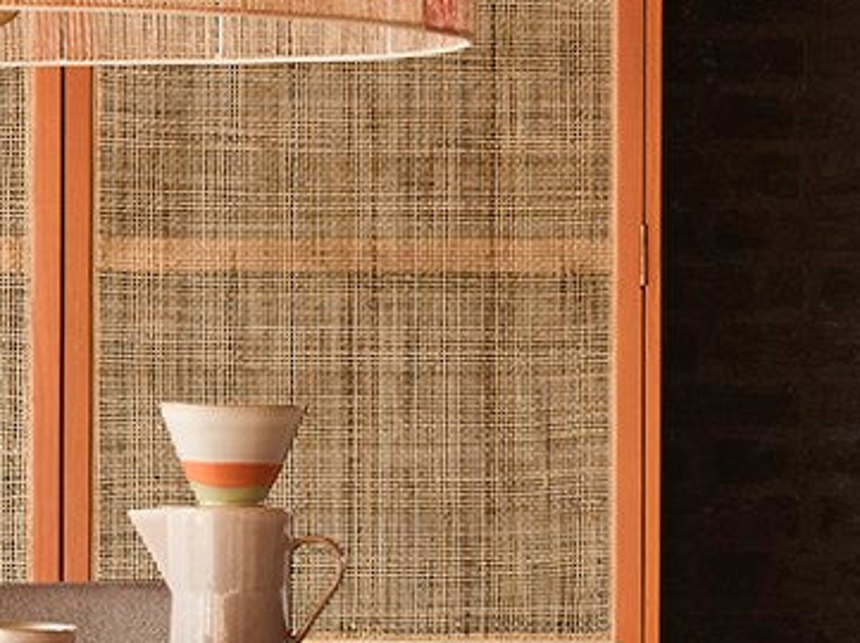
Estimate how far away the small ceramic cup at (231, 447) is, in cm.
283.8
